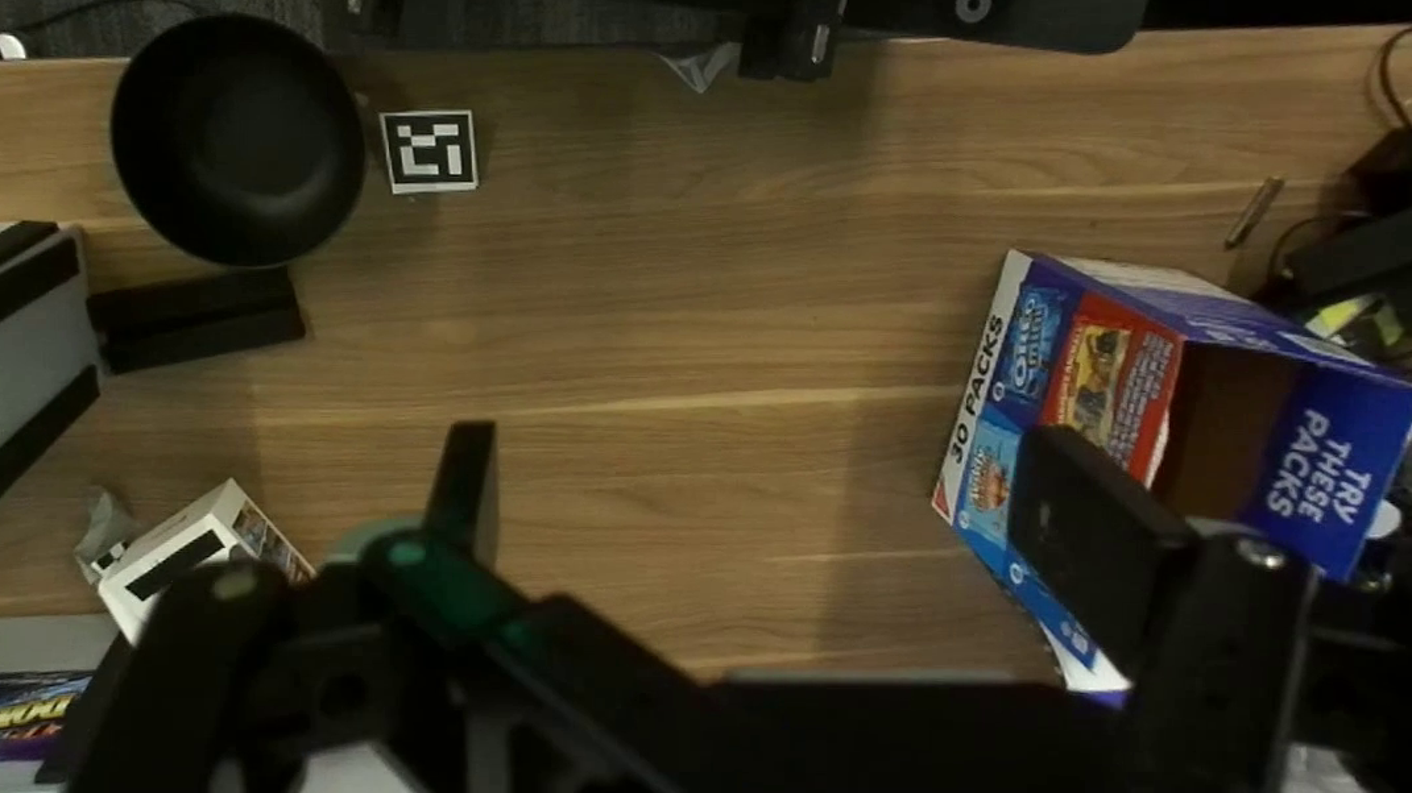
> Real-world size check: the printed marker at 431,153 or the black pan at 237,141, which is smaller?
printed marker
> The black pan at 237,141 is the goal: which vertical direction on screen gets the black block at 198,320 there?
up
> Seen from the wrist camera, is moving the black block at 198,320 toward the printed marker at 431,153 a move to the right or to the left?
right
